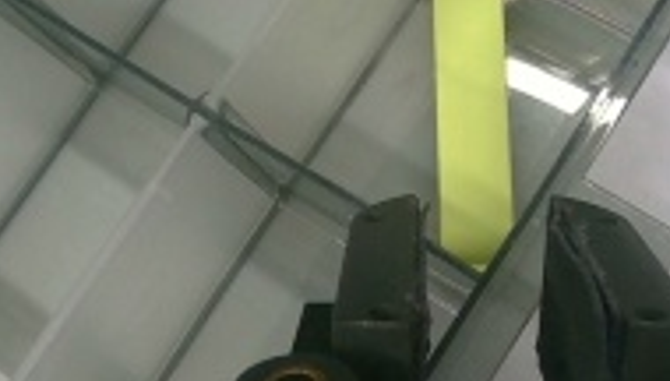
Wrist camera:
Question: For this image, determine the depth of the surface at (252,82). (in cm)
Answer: I'd estimate 12.3 centimetres.

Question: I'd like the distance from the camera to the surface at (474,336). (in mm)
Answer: Roughly 101 millimetres from the viewpoint.

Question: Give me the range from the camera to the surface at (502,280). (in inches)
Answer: 3.5 inches, roughly.

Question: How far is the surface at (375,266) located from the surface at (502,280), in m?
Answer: roughly 0.017 metres

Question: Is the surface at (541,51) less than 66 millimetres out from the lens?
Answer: Nope.

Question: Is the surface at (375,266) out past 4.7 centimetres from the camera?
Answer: Yep.

